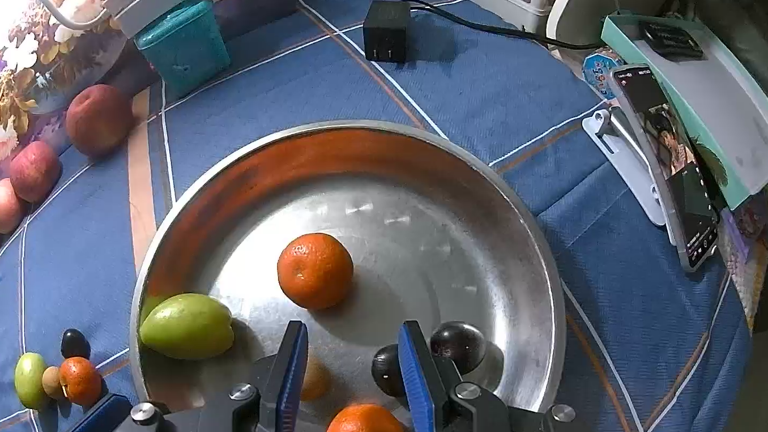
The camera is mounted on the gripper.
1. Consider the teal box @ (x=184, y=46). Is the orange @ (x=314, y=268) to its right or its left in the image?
right
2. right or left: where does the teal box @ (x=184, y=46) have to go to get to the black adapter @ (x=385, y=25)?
right
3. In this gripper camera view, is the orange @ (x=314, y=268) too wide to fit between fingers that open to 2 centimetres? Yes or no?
yes
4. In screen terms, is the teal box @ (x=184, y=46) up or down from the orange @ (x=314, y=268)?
up
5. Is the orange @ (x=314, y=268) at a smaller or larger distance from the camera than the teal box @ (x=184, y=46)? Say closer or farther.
closer
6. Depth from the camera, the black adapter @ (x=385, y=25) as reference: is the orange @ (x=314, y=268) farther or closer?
closer
